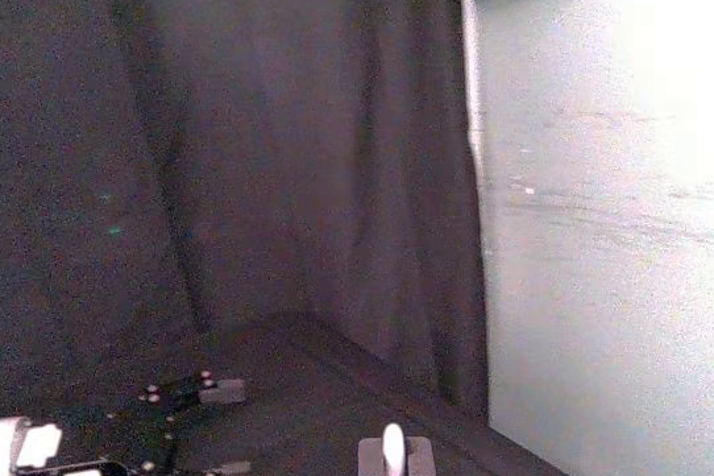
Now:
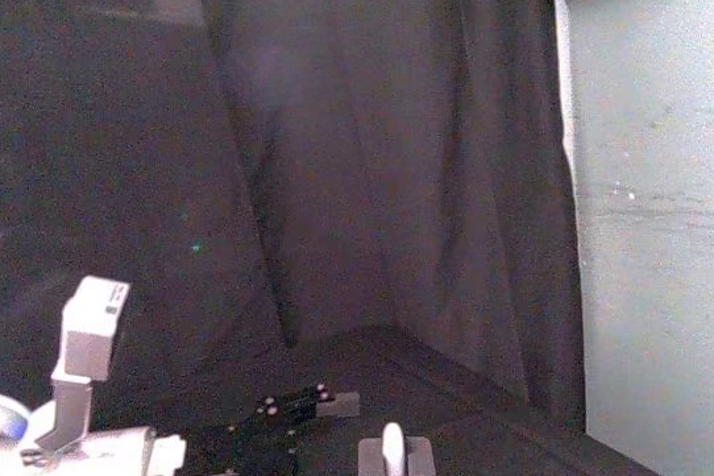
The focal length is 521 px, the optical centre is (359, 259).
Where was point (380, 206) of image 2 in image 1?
[293, 194]
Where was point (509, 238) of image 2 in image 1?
[419, 227]
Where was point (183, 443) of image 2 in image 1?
[59, 432]
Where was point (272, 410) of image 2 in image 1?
[153, 398]
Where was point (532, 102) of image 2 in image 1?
[442, 96]
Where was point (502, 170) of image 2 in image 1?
[413, 162]
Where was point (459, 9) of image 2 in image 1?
[372, 2]
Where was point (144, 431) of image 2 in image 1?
[15, 422]
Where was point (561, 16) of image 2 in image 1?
[467, 15]
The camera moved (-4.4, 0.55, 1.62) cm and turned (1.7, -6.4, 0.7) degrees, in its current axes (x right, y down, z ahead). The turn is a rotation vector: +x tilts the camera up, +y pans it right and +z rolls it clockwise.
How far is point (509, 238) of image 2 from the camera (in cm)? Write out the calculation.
In image 1: (419, 227)
Lens distortion: small
Without the rotation = (419, 227) rotated by (-1.7, 6.4, -0.7) degrees = (479, 241)
Disparity in x = 479 - 509 = -30 px
Pixels from centre = 479 - 359 = 120 px
Depth = (focal length · move right - pixels from centre · move ahead) / disparity = (521 · (-4.4) - 120 · 1.62) / (-30) = (-2292.4 - 194.4) / (-30) = -2486.8 / (-30) = 82.9 cm
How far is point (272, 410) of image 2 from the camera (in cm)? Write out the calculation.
In image 1: (153, 398)
Lens distortion: small
Without the rotation = (153, 398) rotated by (-1.7, 6.4, -0.7) degrees = (218, 411)
Disparity in x = 218 - 272 = -54 px
Pixels from centre = 218 - 359 = -141 px
Depth = (focal length · move right - pixels from centre · move ahead) / disparity = (521 · (-4.4) - (-141) · 1.62) / (-54) = (-2292.4 - (-228.42)) / (-54) = -2063.98 / (-54) = 38.2 cm
